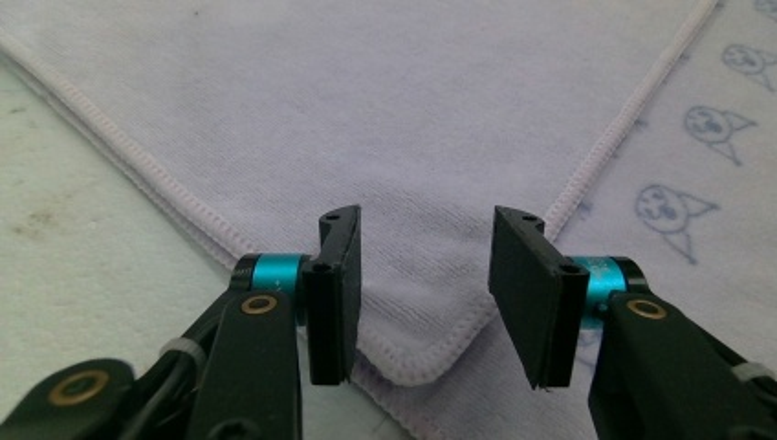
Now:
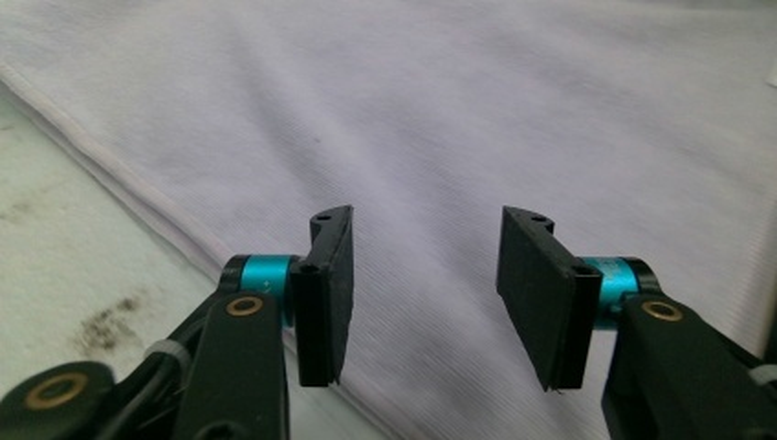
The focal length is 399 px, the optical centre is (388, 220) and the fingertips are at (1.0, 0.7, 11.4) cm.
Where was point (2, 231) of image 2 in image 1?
[19, 250]
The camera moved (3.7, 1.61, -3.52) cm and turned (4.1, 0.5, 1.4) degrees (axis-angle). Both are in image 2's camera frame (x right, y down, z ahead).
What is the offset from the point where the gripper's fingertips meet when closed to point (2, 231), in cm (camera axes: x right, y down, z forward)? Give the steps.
Match in image 1: (19, 250)
Lens distortion: small
With the camera's turn undone = (19, 250) rotated by (-4.1, -0.5, -1.4) degrees = (10, 289)
Disparity in y = 289 - 231 = 58 px
Pixels from centre = 289 - 220 = 69 px
Depth = (focal length * move down - pixels from centre * move ahead) / disparity = (399 * 1.61 - 69 * (-3.52)) / 58 = (642.39 - (-242.88)) / 58 = 885.27 / 58 = 15.3 cm
Right of the camera = (x - centre x) * depth / focal length = (2 - 388) * 15.3 / 399 = -14.8 cm
Down from the camera = (y - centre y) * depth / focal length = (231 - 220) * 15.3 / 399 = 0.4 cm
Offset = (right, down, depth) - fingertips = (-14.8, 0.4, 15.3) - (1.0, 0.7, 11.4) = (-15.8, -0.3, 3.9) cm
Would the fingertips close on that exact spot? no
